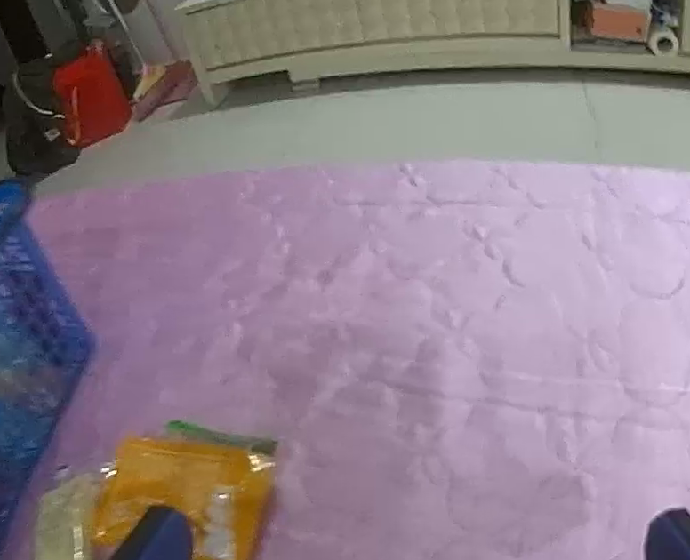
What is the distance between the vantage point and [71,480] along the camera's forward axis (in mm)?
274

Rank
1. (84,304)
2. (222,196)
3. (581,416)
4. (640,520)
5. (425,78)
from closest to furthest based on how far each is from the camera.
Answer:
1. (640,520)
2. (581,416)
3. (84,304)
4. (222,196)
5. (425,78)

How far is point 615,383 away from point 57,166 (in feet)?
6.669

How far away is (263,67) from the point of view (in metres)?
1.595

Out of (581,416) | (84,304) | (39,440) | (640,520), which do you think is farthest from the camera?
(84,304)

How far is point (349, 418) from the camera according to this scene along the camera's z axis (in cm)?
27.1

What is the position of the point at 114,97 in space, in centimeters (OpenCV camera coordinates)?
(-86.4, -69.2, 182.3)

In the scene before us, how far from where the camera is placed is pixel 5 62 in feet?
9.983

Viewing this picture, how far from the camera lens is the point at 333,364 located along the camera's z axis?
0.298 metres

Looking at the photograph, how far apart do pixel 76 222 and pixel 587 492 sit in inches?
20.07

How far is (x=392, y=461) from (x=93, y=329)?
0.840 feet

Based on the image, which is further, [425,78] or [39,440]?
[425,78]

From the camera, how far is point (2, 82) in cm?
318.5

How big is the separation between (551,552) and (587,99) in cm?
132.4

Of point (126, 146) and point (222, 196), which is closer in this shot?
point (222, 196)

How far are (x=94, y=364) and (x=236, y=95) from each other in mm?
1569

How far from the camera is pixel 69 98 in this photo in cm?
170.5

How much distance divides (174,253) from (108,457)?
0.173 metres

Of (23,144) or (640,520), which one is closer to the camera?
(640,520)

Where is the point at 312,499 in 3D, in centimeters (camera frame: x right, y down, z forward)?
(-1.7, 10.3, 24.4)

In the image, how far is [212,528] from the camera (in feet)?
0.735

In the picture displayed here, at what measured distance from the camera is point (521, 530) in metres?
0.207

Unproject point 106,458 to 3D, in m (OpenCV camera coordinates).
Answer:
(-0.146, 0.100, 0.292)
